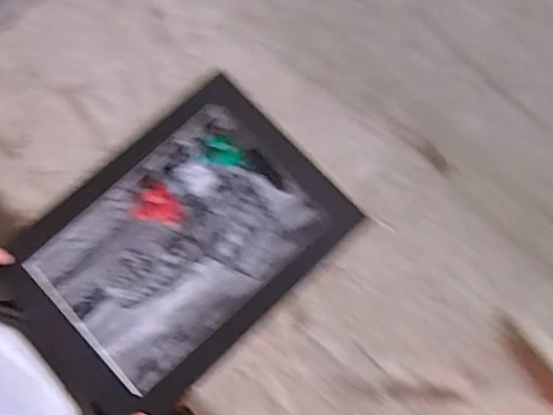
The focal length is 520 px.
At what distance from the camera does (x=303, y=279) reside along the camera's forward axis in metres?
0.612

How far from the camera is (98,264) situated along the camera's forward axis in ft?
1.917

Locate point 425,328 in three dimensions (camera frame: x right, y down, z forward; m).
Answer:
(0.169, 0.138, 0.616)

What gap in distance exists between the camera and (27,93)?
621 mm

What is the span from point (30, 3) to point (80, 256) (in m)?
0.347

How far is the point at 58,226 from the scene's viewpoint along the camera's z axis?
0.590 metres

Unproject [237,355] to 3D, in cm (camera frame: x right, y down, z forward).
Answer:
(-4.4, 16.7, 58.4)

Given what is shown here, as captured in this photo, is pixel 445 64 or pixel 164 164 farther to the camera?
pixel 445 64

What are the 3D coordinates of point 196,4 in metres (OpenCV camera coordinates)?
(-0.105, -0.264, 0.668)

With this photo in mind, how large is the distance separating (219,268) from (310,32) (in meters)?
0.329

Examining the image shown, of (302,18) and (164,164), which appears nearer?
(164,164)

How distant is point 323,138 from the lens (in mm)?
656

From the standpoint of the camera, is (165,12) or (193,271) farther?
(165,12)

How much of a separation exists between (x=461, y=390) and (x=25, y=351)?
486 millimetres

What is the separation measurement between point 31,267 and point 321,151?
0.373 meters

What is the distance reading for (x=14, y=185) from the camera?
597 mm

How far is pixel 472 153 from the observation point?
0.661m

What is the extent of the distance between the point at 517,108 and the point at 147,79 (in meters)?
0.463

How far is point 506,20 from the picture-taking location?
0.678 m

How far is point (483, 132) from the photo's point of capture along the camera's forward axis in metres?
0.668

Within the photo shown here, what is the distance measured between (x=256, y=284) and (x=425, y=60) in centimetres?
36.0
